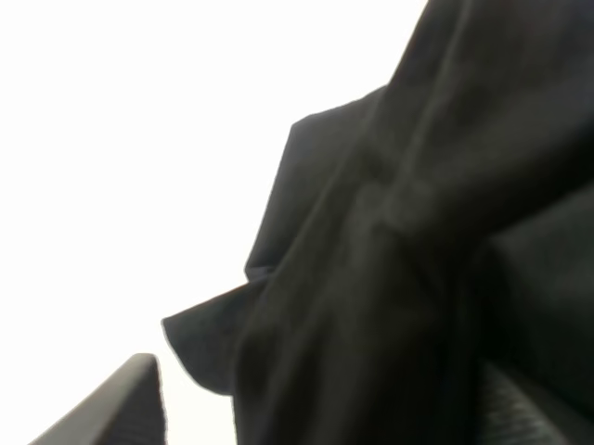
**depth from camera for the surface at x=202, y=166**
Approximately 23 cm

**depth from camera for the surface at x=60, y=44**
Approximately 28 cm

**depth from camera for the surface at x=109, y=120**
Approximately 25 cm

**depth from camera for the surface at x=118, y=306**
Approximately 24 cm

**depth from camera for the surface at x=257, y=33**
Approximately 23 cm

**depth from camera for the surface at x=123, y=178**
Approximately 25 cm

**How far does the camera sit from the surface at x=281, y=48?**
Approximately 22 cm

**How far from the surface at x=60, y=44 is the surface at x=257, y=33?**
Approximately 11 cm

